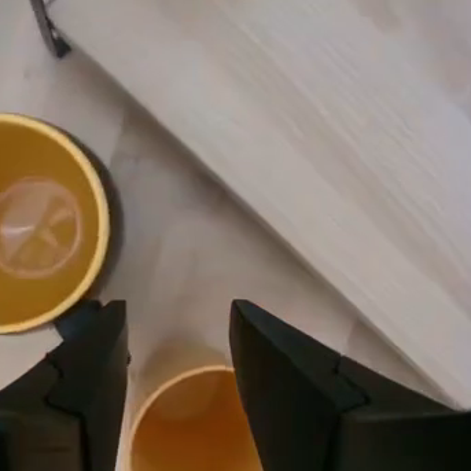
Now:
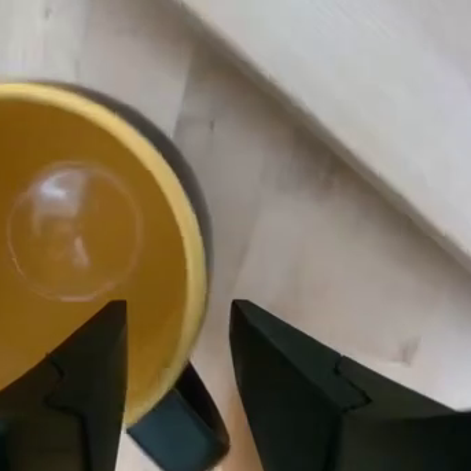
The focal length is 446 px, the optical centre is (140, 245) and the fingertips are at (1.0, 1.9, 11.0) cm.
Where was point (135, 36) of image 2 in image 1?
[85, 96]
